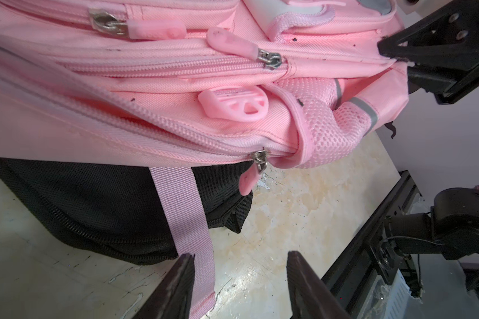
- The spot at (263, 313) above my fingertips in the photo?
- No.
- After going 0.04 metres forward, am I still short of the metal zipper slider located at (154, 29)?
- yes
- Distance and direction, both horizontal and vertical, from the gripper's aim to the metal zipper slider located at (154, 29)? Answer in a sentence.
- Centering the claw on the metal zipper slider located at (154, 29) means moving it 0.04 metres left and 0.10 metres up.
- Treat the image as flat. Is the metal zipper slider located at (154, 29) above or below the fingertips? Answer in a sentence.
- In the image, the metal zipper slider located at (154, 29) is above the fingertips.
